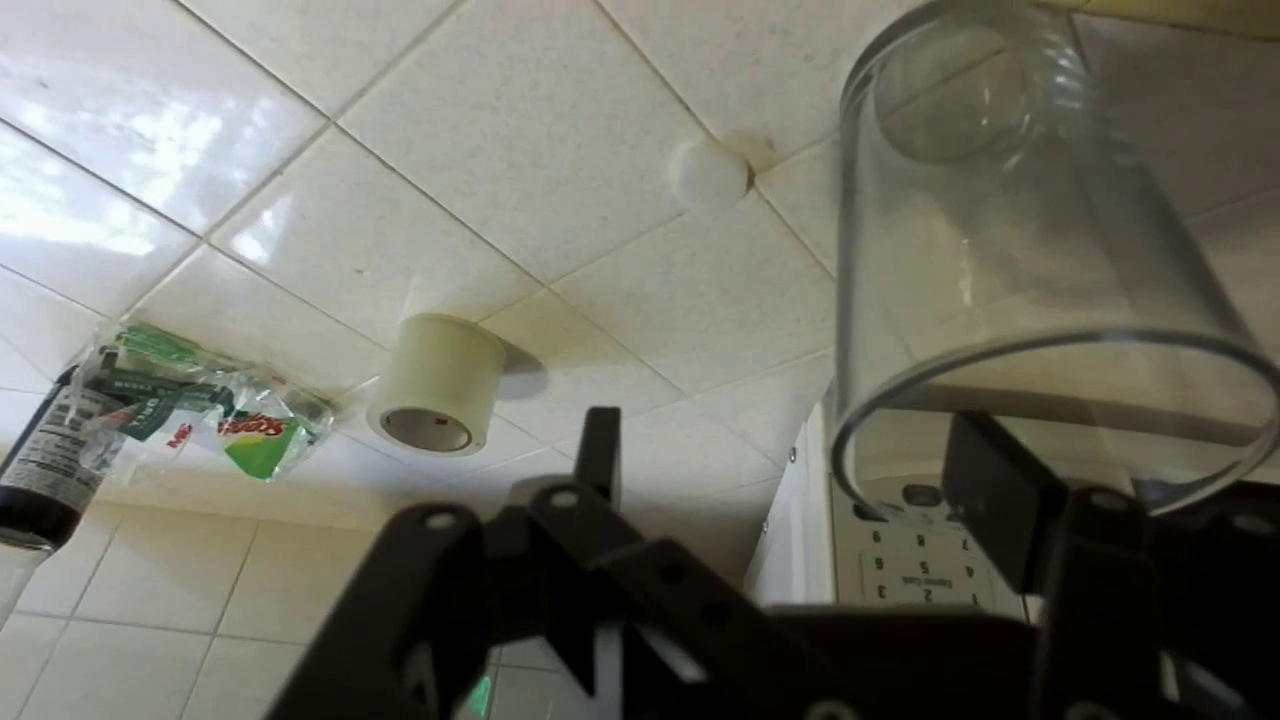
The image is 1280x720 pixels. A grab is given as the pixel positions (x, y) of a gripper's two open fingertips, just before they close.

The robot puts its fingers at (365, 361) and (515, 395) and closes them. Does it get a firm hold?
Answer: Yes

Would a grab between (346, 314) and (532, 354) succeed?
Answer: No

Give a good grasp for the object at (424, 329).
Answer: [[361, 359], [517, 400]]

